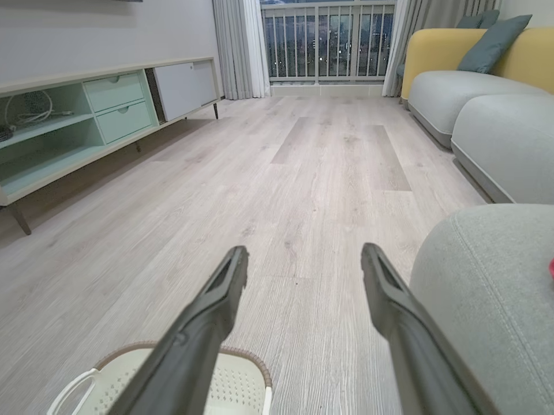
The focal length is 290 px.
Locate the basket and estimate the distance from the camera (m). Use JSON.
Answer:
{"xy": [245, 374], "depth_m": 0.498}

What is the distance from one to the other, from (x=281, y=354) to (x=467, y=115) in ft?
4.691

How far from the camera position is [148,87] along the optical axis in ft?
5.930

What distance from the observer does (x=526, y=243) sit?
344 mm

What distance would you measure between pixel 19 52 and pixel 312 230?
159.5cm

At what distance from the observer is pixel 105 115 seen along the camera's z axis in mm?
1521

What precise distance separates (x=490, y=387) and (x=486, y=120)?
1.270m

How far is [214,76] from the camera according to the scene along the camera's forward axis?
2.620 meters

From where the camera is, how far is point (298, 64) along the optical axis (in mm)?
3823

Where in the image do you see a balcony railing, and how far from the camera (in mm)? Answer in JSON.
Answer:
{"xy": [325, 40], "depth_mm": 3656}

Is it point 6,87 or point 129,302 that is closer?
point 129,302

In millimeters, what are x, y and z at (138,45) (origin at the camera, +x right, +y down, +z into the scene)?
(-994, -1173, 2135)

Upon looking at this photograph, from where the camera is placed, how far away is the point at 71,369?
67.6 centimetres

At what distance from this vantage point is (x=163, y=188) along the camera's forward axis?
1510 mm

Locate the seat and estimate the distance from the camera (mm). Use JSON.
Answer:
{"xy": [510, 299], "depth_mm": 291}

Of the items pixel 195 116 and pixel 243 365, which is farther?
pixel 195 116

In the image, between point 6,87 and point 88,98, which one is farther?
point 88,98

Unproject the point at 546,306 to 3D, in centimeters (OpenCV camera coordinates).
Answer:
(27.1, 10.1, 26.2)

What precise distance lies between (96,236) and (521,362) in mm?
1298

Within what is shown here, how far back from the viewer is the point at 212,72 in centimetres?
259.3
